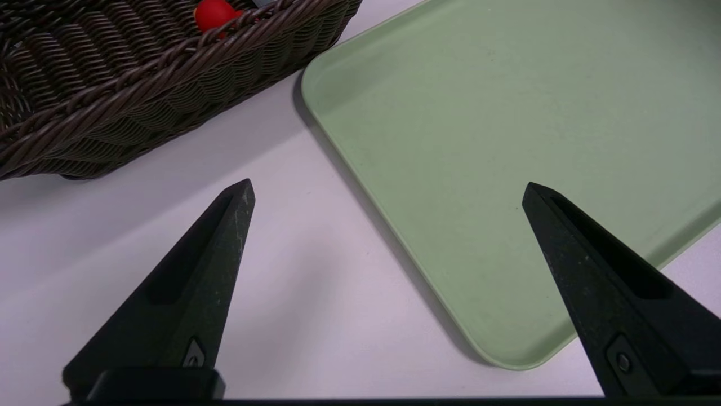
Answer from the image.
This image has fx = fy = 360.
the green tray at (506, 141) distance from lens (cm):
28.0
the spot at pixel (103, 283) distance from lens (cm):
24.3
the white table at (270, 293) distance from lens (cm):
24.4
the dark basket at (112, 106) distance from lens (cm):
17.2
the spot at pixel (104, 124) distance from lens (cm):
19.0
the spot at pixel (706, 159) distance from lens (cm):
27.9
